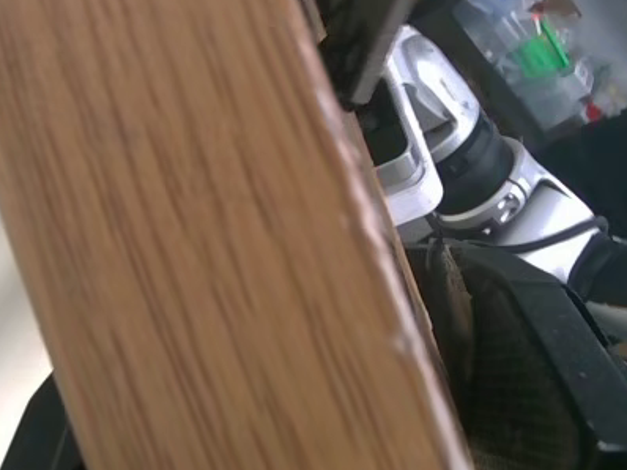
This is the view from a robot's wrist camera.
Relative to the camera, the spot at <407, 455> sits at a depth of 6 centimeters.
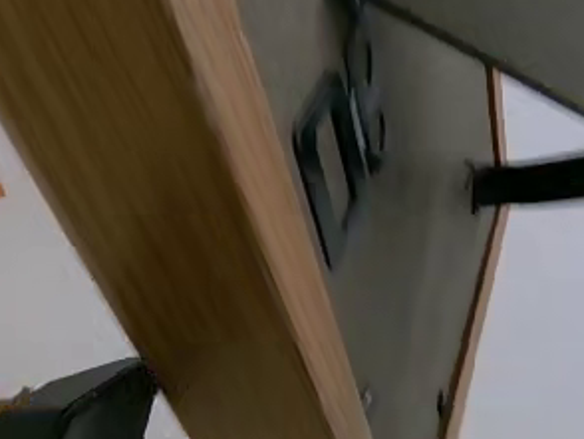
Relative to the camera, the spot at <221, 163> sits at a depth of 7 centimeters.
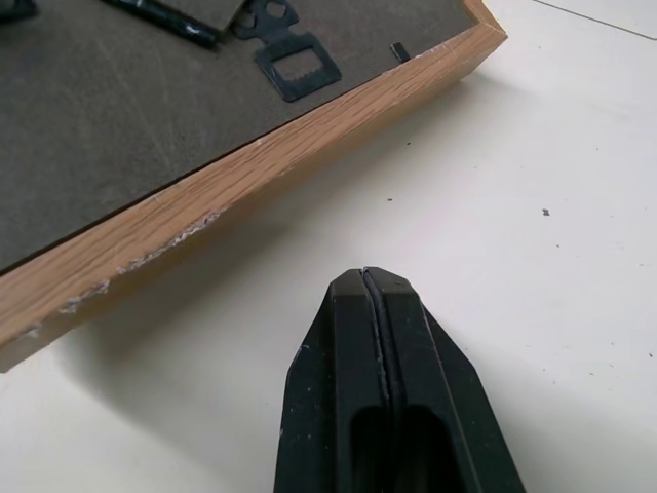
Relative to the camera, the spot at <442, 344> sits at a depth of 7 centimeters.
